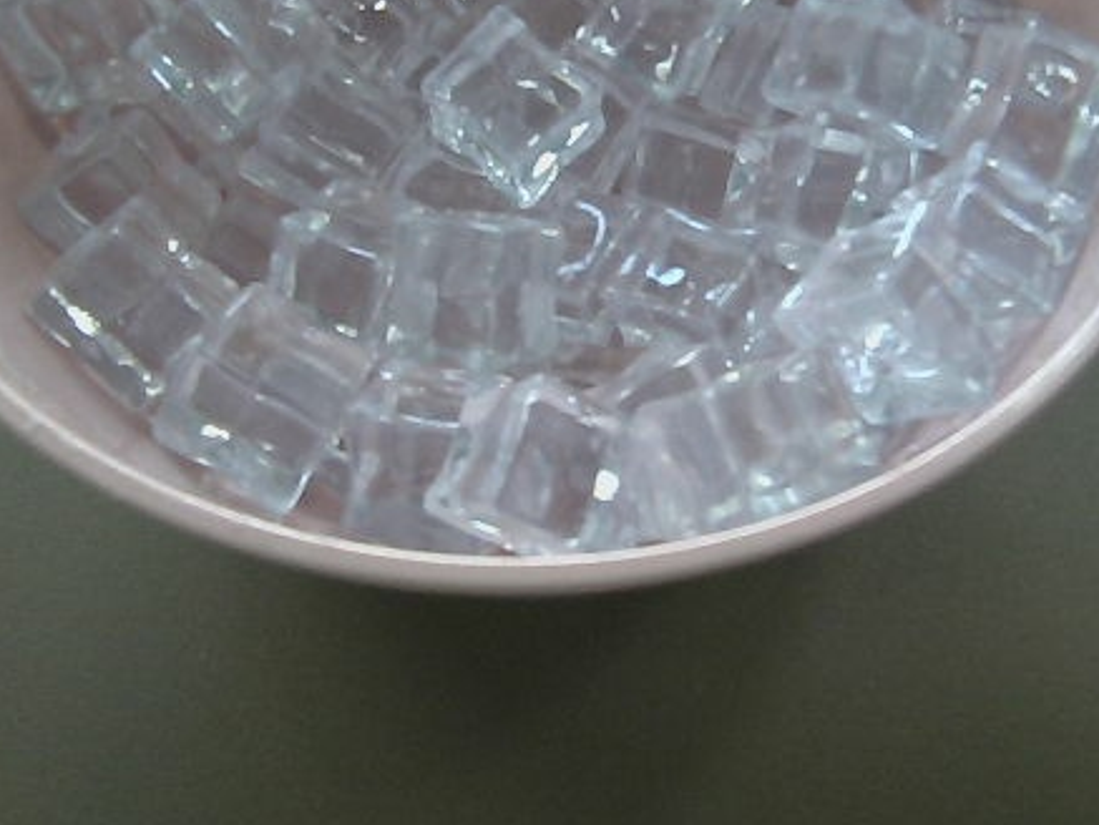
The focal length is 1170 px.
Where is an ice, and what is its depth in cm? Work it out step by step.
Location: (127, 293)
Opposite edges: (79, 360), (185, 245)
Apparent size = sqrt((185 - 79)**2 + (360 - 245)**2) = 156 px
Physical size ~ 2.5 cm
Distance = focal length * physical size / apparent size = 1170 * 2.5 / 156 = 18.8 cm
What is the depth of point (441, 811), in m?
0.21
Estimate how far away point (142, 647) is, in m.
0.22
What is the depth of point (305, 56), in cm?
21.1
